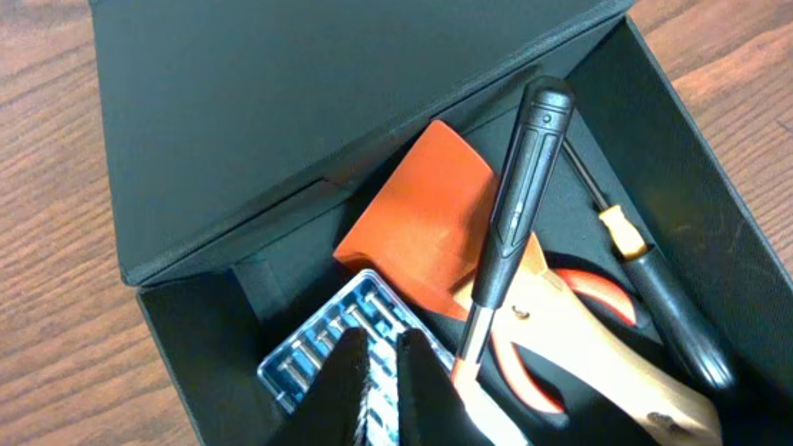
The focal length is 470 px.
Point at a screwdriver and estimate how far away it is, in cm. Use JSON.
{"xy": [695, 343], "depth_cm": 19.5}
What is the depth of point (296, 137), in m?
0.162
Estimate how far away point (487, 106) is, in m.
0.188
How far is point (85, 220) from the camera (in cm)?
24.7
